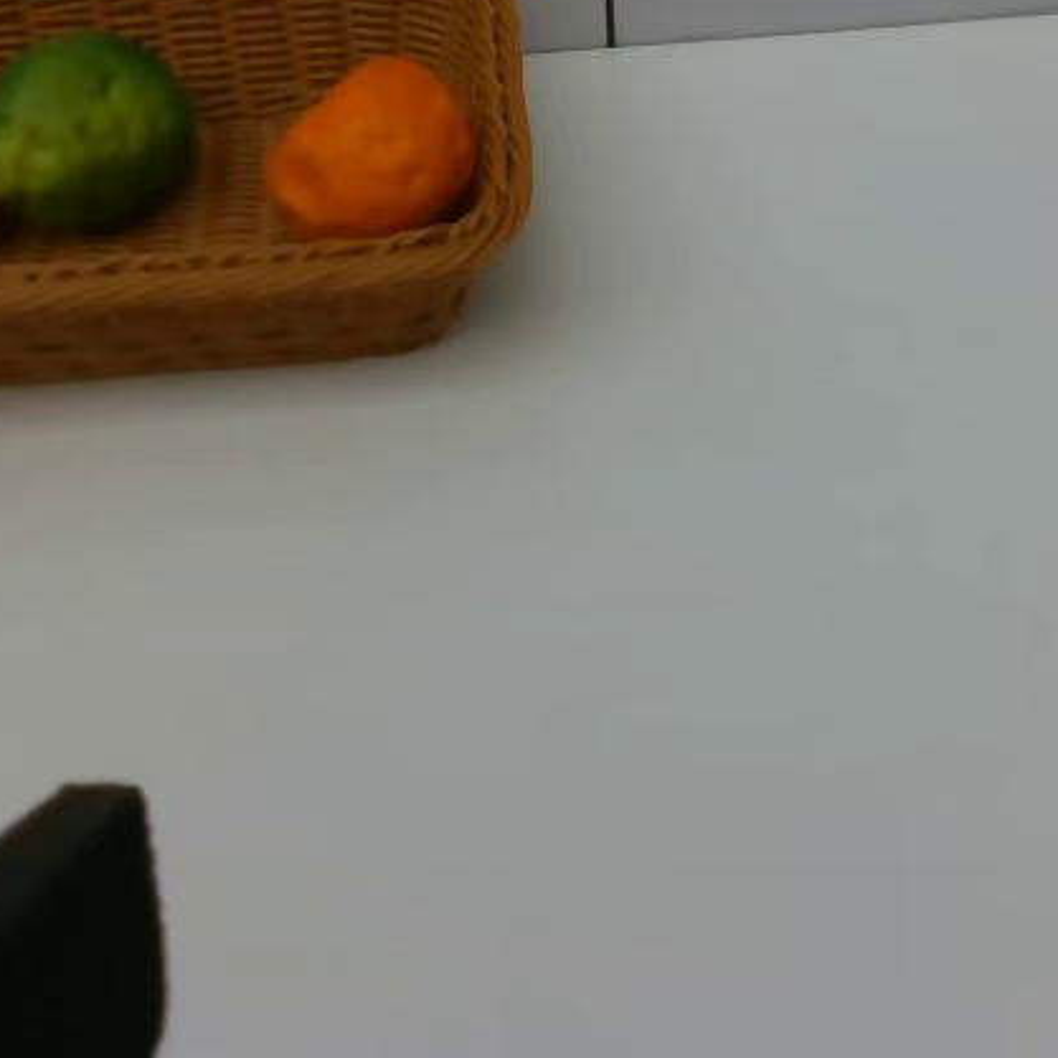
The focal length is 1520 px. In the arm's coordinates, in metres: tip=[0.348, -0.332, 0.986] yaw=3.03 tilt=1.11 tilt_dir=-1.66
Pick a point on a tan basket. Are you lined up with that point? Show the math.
Tan basket: pixel (150, 310)
Where the gripper would land if it went straight down: below the image
Error right in the image ≈ -0.172 m
Error up in the image ≈ 0.315 m
Image right, in the arm's axes = (cos(yaw), sin(yaw)) = (cos(3.03), sin(3.03)) = (-0.994, 0.111)
Image up, in the arm's axes = (-sin(yaw), cos(yaw)) = (-0.111, -0.994)
Move = error right × image right + error up × image up = -0.172 × (-0.994, 0.111) + 0.315 × (-0.111, -0.994) = (0.136, -0.332) m
Target = tip + move = (0.348, -0.332) + (0.136, -0.332) = (0.484, -0.664) m
Distance to move = √(0.136² + (-0.332)²) = 0.359 m
Lined up (within 0.02 m)? 0.359 ≥ 0.02, so no
